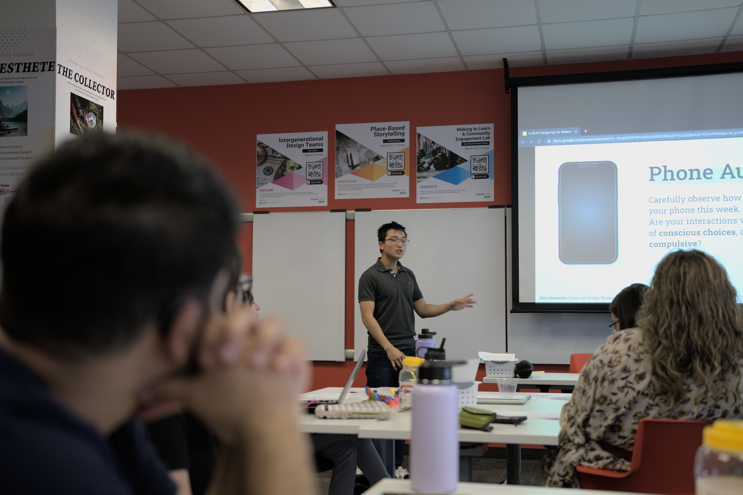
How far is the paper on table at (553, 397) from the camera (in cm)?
284.8
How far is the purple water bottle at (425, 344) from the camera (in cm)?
322.3
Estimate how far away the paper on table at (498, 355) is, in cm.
363.5
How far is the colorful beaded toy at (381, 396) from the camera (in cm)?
245.5
